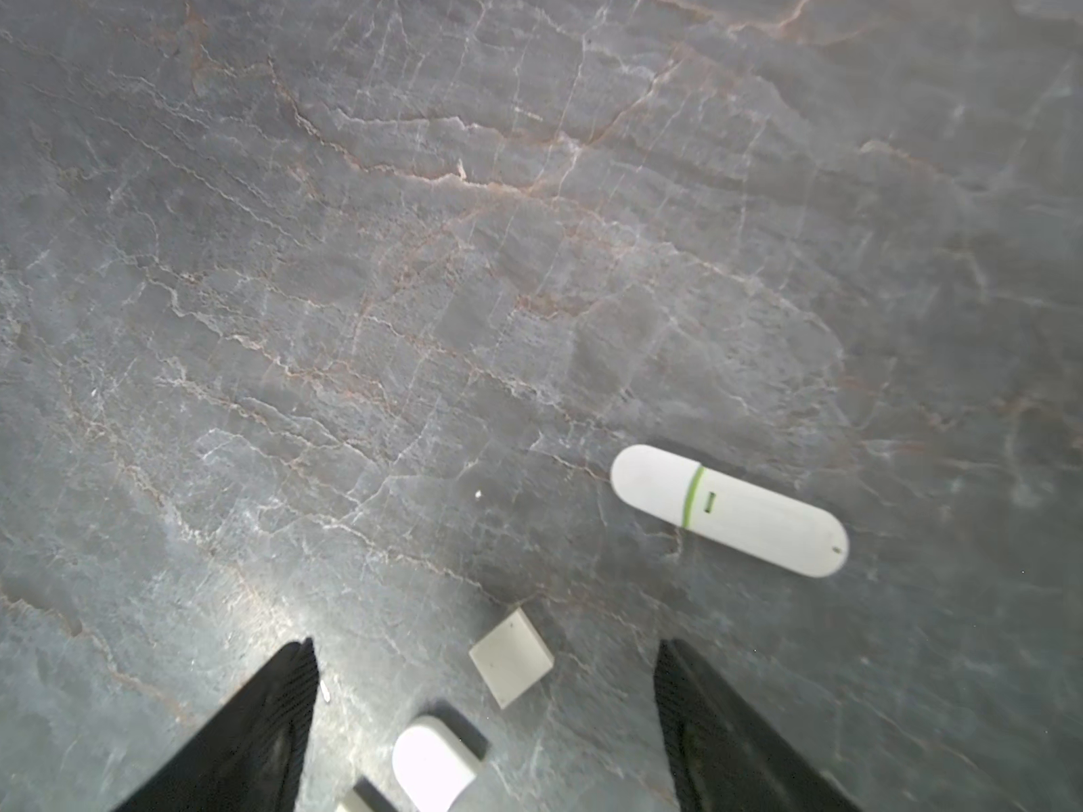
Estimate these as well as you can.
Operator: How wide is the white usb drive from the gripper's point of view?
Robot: around 0.017 meters
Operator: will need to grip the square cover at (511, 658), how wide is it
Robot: around 0.019 meters
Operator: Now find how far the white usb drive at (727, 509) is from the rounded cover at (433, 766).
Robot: around 0.102 meters
